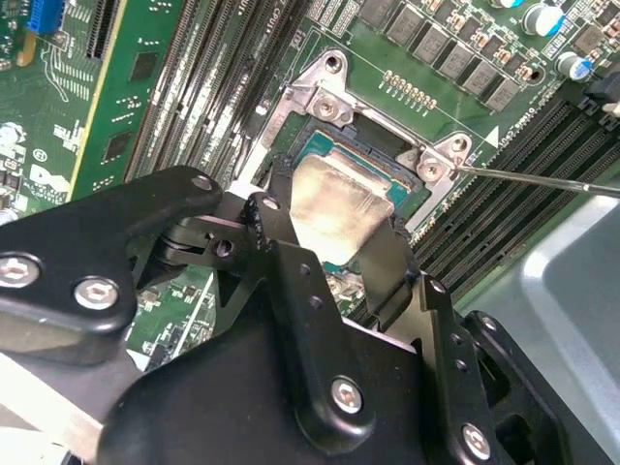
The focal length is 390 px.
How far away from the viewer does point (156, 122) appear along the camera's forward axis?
140mm

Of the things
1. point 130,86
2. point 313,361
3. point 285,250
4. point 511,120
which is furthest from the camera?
point 511,120

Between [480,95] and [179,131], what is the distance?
10.7 centimetres

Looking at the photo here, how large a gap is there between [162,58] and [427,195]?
0.109m

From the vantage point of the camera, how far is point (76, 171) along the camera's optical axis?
0.117 meters

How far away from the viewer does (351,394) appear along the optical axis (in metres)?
0.062

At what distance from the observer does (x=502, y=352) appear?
0.103m

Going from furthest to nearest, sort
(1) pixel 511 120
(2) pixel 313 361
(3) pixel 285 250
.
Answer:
(1) pixel 511 120 → (3) pixel 285 250 → (2) pixel 313 361

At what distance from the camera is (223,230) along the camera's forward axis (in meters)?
0.104

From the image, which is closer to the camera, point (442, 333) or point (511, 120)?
point (442, 333)

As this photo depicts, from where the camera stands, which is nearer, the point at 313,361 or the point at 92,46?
the point at 313,361

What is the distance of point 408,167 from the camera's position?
0.148 metres

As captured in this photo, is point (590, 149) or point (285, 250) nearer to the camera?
point (285, 250)

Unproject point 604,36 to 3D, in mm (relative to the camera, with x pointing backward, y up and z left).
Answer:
(-122, 62, -95)

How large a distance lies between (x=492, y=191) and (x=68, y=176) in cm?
17.3

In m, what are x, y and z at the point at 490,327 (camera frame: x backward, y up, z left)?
(-0.111, -0.028, -0.053)

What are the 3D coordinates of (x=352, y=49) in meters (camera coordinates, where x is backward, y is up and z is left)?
(-0.126, 0.060, -0.015)

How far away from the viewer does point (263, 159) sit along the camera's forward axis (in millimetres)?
148

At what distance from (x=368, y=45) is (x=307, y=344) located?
3.99 inches

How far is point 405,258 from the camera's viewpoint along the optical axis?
13.1cm

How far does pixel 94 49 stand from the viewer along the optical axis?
119 mm

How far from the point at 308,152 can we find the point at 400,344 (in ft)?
0.246
